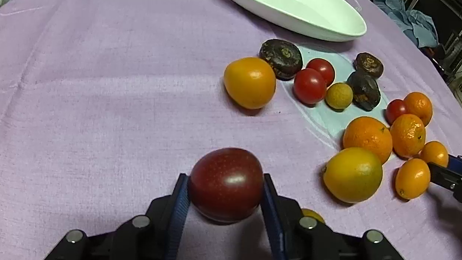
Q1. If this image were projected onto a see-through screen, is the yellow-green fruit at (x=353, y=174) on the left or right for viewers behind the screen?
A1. Left.

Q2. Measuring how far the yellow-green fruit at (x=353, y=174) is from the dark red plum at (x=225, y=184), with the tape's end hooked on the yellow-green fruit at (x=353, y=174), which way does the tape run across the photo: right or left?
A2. Left.

